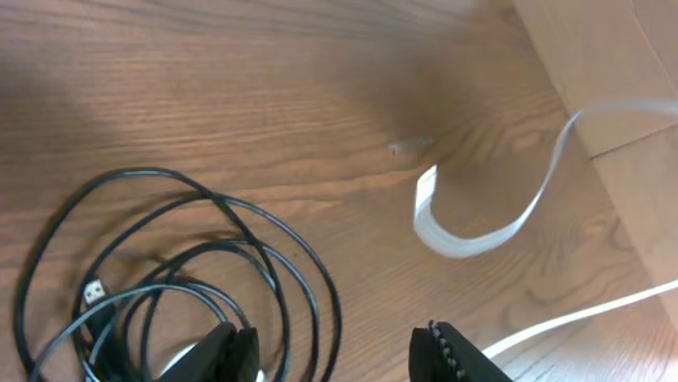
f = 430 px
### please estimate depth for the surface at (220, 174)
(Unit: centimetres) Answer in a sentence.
The surface at (220, 174) has a depth from the camera of 35.7 cm.

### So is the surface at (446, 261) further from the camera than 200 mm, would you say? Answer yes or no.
yes

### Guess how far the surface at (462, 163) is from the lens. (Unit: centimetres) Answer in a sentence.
From the viewpoint of this photo, the surface at (462, 163) is 57.1 cm away.

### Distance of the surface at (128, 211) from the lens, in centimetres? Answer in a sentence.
From the viewpoint of this photo, the surface at (128, 211) is 30.4 cm away.

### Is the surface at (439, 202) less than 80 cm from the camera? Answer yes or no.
yes

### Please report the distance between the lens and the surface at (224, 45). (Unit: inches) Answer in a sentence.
Seen from the camera, the surface at (224, 45) lies at a depth of 16.0 in.

